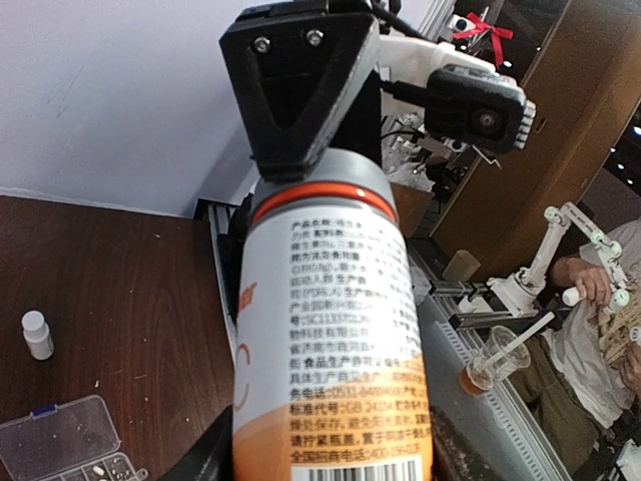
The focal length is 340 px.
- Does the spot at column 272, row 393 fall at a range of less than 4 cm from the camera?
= Nope.
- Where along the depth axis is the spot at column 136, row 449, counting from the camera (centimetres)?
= 28.1
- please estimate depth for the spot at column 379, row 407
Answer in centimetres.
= 6.2
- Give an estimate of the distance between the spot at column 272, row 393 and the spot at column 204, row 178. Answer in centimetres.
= 67.1
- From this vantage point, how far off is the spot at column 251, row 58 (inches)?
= 4.5
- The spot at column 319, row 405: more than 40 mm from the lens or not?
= Yep.
